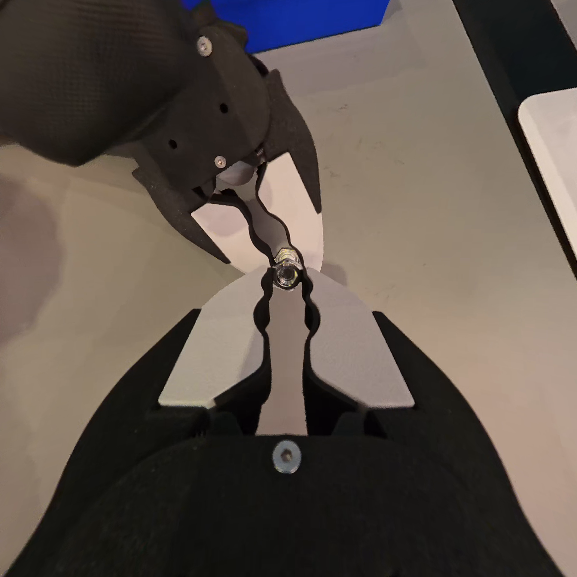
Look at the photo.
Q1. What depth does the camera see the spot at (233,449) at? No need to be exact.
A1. ~0.05 meters

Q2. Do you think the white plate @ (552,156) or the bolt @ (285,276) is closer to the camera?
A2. The bolt

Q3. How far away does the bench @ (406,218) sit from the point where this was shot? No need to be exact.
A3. ~0.26 meters

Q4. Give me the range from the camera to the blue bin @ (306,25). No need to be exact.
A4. ~0.28 meters

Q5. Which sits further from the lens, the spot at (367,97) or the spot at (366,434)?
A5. The spot at (367,97)

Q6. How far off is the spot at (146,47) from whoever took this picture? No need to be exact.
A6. ~0.05 meters

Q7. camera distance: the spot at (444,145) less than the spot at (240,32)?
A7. No

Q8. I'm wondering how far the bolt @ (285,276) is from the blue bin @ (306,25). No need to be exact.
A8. ~0.33 meters

